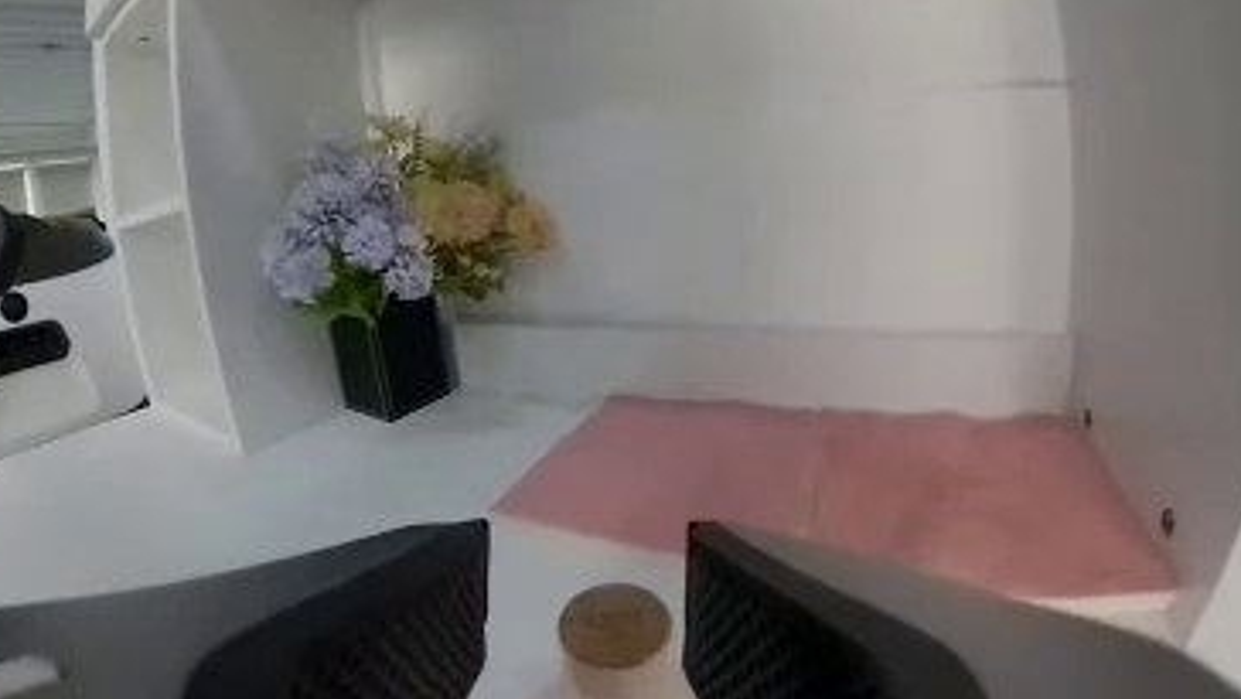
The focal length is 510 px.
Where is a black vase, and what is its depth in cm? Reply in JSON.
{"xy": [393, 363], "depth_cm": 50.0}
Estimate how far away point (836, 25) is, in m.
0.363
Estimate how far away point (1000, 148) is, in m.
0.327
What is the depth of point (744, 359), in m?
0.433
